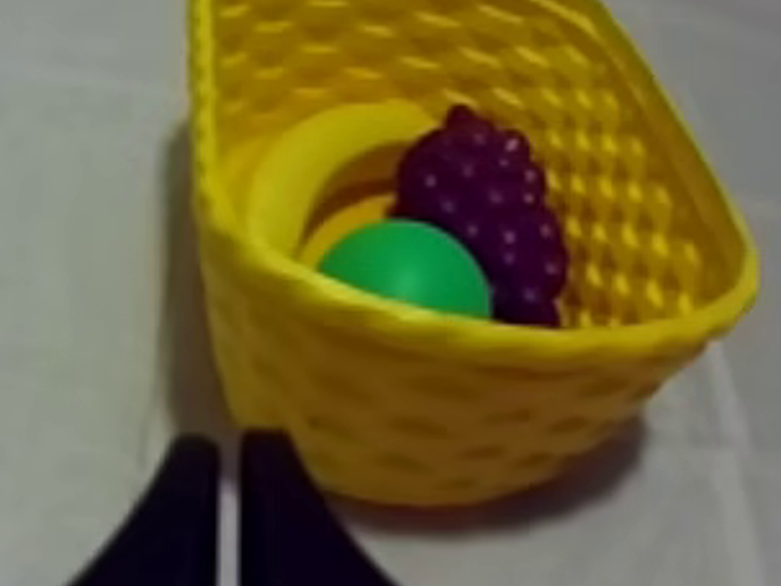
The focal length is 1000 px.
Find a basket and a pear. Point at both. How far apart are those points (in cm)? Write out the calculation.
Basket: pixel (407, 399), depth ≈ 26.1 cm
Pear: pixel (407, 266), depth ≈ 32.5 cm
Difference across the image ≈ 3.5 cm
Depth difference = 32.5 - 26.1 = 6.4 cm
Total distance = √(difference across the image² + depth difference²) = √(3.5² + 6.4²) = 7.3 cm
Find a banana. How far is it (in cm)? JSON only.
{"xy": [317, 163], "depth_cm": 39.1}
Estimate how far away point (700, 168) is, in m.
0.321
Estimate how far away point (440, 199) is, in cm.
37.9
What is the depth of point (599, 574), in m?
0.312
